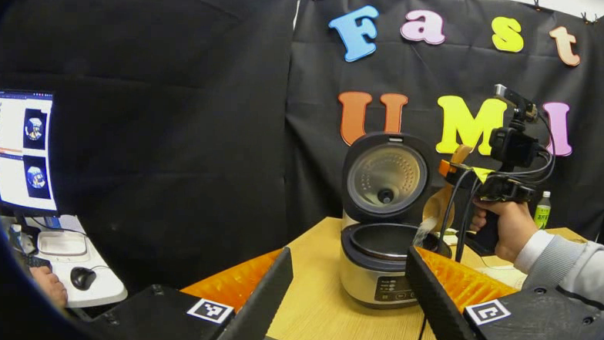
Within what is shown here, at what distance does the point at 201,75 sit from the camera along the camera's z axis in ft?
2.743

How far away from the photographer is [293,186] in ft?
4.097

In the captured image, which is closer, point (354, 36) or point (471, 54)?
point (471, 54)

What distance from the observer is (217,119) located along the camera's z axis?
94.1 centimetres

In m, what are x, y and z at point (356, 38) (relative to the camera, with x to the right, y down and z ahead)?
(0.248, -0.765, 1.070)

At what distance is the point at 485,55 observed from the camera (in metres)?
0.817

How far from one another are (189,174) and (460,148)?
2.918ft

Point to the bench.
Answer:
[322, 319]

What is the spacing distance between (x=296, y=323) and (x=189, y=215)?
2.197 feet

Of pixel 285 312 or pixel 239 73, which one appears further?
pixel 239 73

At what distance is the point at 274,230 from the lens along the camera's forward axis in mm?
1244

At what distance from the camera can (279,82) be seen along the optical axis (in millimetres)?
1137

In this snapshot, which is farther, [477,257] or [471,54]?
[471,54]

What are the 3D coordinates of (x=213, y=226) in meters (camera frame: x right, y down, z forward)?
(-0.389, 0.275, 0.985)

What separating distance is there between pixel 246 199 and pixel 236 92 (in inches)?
20.71

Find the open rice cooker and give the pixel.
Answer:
(385, 250)

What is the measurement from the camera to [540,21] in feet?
1.972

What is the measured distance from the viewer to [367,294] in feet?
1.377

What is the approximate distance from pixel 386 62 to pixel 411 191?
82.3 centimetres
